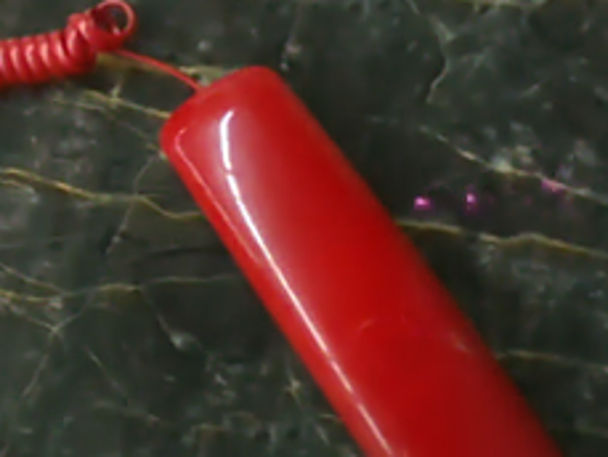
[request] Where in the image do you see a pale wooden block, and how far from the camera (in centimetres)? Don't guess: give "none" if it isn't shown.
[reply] none
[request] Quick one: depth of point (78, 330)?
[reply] 38.9 centimeters
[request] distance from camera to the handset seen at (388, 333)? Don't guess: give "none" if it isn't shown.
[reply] 36.3 centimeters
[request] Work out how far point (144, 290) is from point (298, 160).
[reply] 6.9 centimeters
